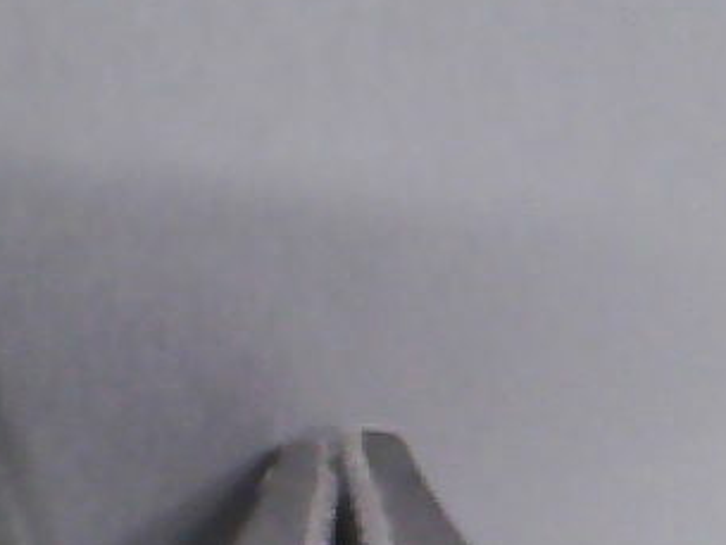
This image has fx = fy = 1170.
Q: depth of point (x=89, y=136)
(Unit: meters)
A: 0.097
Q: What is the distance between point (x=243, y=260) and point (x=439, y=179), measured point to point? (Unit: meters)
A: 0.021
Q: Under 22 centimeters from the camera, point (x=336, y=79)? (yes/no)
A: yes
